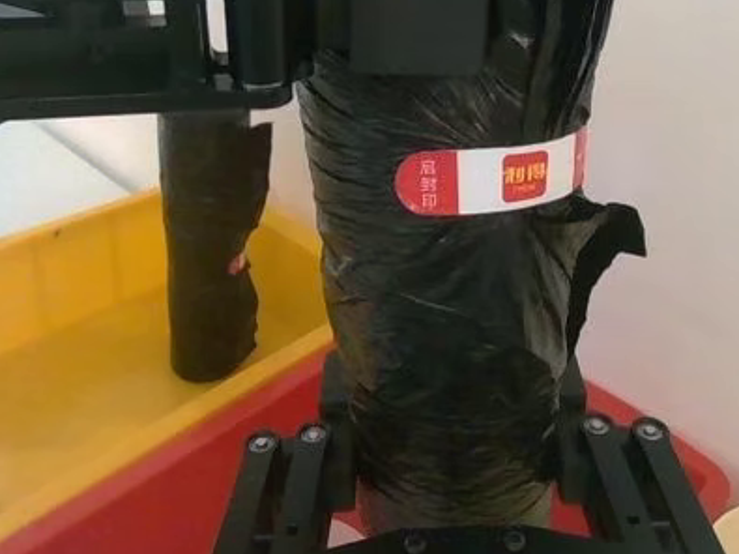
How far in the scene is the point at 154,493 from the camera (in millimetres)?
301

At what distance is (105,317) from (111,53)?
415 mm

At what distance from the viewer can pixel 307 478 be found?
0.143 metres

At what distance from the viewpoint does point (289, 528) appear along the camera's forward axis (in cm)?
13.3

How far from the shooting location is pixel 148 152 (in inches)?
22.99

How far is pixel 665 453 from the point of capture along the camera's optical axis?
0.142 meters

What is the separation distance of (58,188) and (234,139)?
0.315 metres

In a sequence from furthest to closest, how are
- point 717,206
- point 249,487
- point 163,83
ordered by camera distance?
point 717,206 → point 249,487 → point 163,83

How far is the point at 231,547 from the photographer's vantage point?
0.433ft

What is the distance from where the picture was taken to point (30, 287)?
43.2 cm

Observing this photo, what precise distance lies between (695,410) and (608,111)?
14.6cm

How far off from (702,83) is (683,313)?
0.104 m

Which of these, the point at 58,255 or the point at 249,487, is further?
the point at 58,255

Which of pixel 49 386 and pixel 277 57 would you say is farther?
pixel 49 386

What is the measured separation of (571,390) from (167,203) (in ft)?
0.880

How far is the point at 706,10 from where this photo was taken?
272mm

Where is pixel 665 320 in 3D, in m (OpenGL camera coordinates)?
(0.136, -0.020, -0.335)

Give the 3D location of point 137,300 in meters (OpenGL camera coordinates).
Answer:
(-0.149, -0.014, -0.489)

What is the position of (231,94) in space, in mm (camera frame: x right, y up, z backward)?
(-16, 22, -87)

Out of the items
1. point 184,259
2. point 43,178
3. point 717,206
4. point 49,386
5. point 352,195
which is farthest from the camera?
point 43,178

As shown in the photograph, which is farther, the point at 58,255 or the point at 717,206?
the point at 58,255

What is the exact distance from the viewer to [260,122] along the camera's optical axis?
1.134 feet

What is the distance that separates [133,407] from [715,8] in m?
0.347
